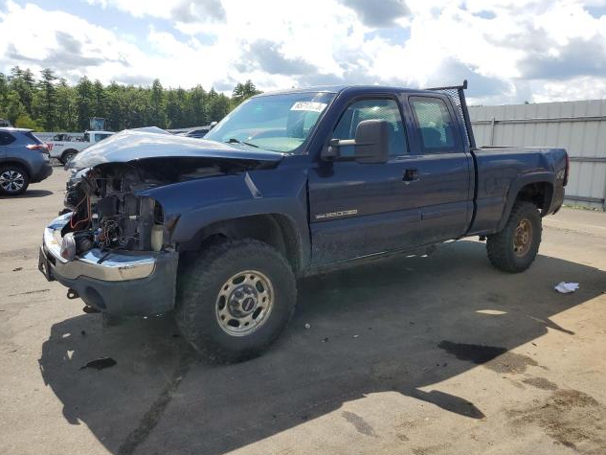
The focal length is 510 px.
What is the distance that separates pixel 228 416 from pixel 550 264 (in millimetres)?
5137

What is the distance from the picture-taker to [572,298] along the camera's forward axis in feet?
17.2

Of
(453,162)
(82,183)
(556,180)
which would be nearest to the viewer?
(82,183)

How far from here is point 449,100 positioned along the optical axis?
17.0 ft

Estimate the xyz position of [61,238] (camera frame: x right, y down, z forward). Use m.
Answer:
(-1.90, 0.08, 3.99)

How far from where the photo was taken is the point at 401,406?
3115mm

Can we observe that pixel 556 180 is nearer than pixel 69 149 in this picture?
Yes

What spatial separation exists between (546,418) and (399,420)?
879 millimetres

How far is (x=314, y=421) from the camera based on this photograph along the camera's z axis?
9.65 feet

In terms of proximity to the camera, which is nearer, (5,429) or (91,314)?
(5,429)

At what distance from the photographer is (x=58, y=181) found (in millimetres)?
16962

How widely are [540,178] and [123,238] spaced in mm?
4658

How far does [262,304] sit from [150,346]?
3.18 ft

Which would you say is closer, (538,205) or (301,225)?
(301,225)

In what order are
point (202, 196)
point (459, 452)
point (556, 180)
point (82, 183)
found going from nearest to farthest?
point (459, 452) < point (202, 196) < point (82, 183) < point (556, 180)

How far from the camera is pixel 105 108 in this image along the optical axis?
60272 mm

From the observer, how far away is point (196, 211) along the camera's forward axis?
127 inches

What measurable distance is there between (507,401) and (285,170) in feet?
7.03

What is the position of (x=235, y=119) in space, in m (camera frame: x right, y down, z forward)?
(-0.64, -1.04, 4.88)

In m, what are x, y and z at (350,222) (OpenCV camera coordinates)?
(0.39, -0.04, 4.11)

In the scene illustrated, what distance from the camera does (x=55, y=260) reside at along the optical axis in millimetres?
3639

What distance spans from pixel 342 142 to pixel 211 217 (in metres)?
1.23

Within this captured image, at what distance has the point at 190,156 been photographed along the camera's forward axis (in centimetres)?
327
